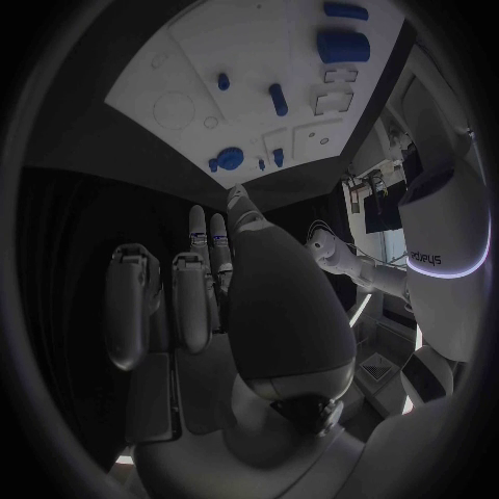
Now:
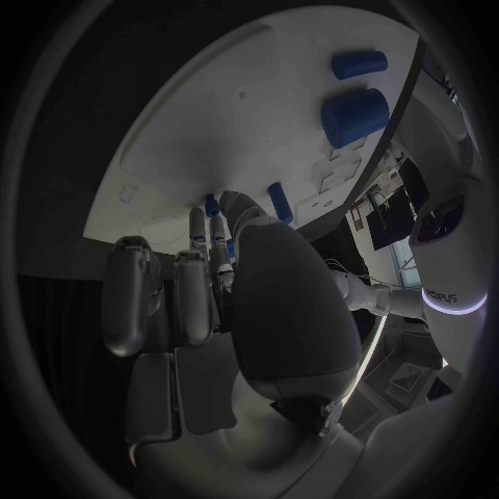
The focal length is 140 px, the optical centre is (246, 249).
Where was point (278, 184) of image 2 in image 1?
[278, 86]
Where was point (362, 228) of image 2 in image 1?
[358, 212]
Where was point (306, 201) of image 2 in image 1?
[303, 127]
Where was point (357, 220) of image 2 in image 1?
[354, 203]
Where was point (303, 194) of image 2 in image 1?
[300, 118]
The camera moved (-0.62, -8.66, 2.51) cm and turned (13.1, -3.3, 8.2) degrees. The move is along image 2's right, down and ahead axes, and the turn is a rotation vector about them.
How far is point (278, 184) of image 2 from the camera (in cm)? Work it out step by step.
Same point in image 1: (278, 86)
Lens distortion: too large to triangulate
Depth ≈ 14.5 cm
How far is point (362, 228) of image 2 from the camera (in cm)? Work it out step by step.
Same point in image 1: (358, 212)
Lens distortion: too large to triangulate
Depth ≈ 217.9 cm
